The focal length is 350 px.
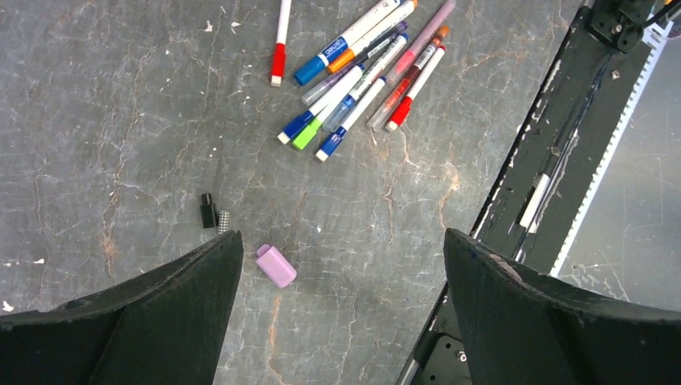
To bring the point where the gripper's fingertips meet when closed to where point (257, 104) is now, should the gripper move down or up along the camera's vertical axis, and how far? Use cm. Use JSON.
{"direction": "up", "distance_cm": 10.8}

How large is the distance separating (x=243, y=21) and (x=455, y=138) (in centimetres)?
25.6

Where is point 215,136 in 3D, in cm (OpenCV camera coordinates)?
(-12.8, -5.6, 34.0)

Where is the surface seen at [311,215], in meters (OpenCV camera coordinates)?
(-0.036, 0.023, 0.363)

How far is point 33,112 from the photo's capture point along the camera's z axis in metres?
0.31

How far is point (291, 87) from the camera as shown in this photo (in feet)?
1.16

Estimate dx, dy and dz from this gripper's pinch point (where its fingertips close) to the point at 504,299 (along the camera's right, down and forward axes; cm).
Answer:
(4.4, 0.9, -5.9)

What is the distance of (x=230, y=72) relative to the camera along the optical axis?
0.34m

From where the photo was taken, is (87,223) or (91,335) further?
(87,223)

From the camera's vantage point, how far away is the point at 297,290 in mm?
363

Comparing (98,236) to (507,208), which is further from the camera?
(507,208)

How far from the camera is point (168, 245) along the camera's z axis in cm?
33.5

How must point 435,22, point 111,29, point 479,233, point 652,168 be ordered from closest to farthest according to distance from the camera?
point 111,29 → point 435,22 → point 479,233 → point 652,168

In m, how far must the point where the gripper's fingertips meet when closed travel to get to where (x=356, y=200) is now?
0.22

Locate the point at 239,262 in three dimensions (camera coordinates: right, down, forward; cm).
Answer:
(-4.4, 2.9, 14.4)

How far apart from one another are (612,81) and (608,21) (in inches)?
2.86

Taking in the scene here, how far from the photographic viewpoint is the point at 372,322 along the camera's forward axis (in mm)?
382

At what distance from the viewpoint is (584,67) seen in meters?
0.43

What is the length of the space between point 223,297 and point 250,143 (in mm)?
245

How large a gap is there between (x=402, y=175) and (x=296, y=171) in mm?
116

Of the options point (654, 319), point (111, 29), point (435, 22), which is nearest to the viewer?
point (654, 319)

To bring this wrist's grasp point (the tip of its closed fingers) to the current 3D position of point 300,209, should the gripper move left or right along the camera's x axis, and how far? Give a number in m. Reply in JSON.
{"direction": "left", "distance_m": 0.045}

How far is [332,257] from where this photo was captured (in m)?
0.37

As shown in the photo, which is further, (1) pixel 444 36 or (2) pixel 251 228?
(1) pixel 444 36

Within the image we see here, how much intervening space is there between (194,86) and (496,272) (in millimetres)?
329

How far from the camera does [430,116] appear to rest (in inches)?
15.20

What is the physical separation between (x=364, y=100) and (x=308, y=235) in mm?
152
